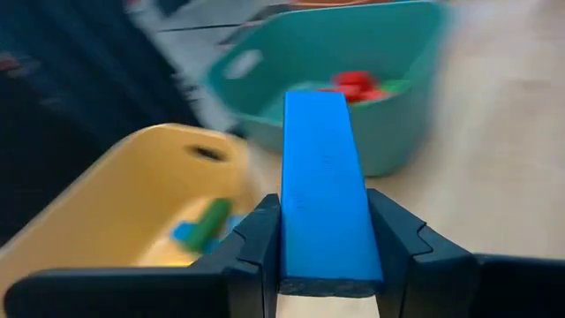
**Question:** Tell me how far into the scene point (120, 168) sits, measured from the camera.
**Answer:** approx. 31.6 centimeters

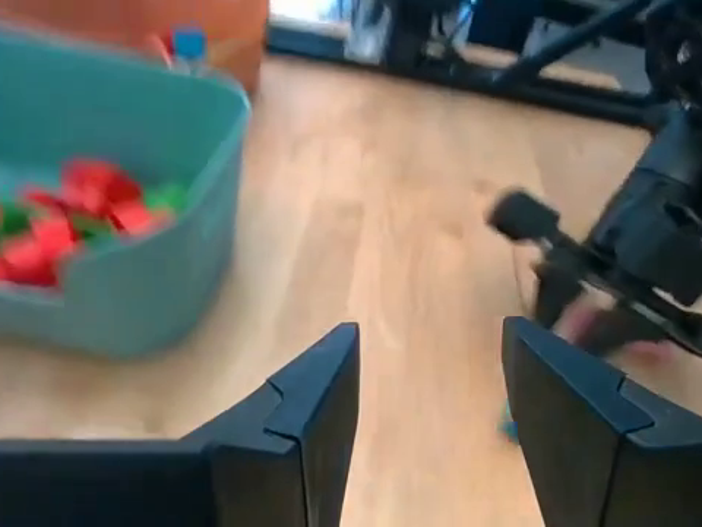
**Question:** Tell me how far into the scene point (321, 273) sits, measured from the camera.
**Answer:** approx. 38.5 centimeters

